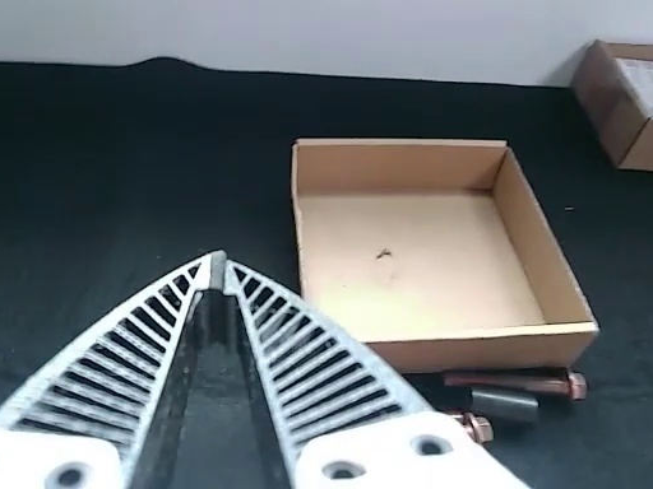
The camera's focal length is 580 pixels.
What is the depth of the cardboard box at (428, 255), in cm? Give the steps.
True size ≈ 16.1 cm
Edges: (300, 255), (563, 255)
Apparent size = 563 − 300 = 263 px
Distance = focal length × true size ÷ apparent size = 580 × 16.1 ÷ 263 = 35.5 cm
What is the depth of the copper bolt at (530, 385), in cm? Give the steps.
True size ≈ 7.9 cm
Edges: (445, 385), (586, 385)
Apparent size = 586 − 445 = 141 px
Distance = focal length × true size ÷ apparent size = 580 × 7.9 ÷ 141 = 32.5 cm
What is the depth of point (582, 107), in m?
0.526
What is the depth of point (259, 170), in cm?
42.3
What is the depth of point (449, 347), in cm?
30.6
